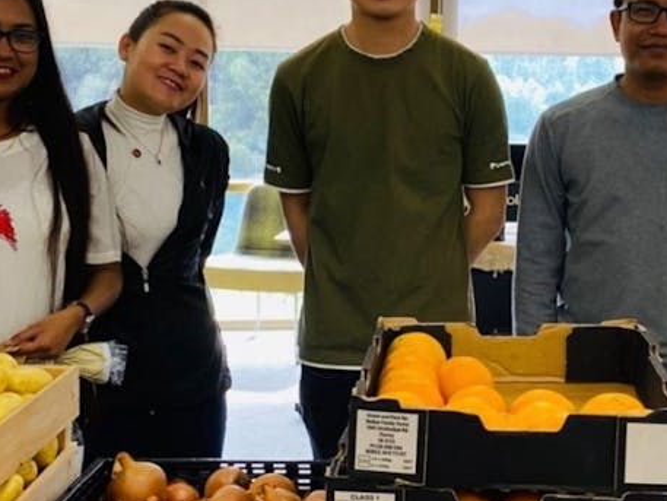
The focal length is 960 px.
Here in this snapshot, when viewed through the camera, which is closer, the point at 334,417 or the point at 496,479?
the point at 496,479

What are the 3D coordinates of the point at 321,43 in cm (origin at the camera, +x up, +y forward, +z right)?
(41, 192, -2)

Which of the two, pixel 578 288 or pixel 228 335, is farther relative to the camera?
pixel 228 335

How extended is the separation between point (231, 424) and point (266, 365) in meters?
0.97

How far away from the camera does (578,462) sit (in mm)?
969

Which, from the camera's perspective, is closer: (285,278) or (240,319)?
(285,278)

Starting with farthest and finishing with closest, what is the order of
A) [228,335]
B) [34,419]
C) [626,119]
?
[228,335]
[626,119]
[34,419]

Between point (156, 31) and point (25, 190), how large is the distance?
48cm

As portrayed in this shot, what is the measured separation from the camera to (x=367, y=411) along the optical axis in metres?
0.98

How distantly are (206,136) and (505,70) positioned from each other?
141 inches

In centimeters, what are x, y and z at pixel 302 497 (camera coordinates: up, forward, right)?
(-37, 147, -5)

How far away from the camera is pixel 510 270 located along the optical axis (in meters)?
3.73

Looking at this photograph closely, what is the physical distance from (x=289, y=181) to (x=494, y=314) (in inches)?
81.3

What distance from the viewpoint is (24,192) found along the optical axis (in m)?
1.72

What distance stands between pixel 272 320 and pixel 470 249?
13.0 ft

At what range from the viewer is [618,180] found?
1.75 m

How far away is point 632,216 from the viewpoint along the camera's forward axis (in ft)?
5.67

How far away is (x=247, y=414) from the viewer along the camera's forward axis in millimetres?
4363

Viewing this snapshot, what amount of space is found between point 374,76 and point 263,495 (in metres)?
0.84

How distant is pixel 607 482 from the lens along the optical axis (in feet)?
3.17

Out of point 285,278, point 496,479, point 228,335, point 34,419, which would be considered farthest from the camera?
point 228,335

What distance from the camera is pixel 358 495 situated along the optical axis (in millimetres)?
997

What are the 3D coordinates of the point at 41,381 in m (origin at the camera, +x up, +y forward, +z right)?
(-0.18, 1.35, -0.40)
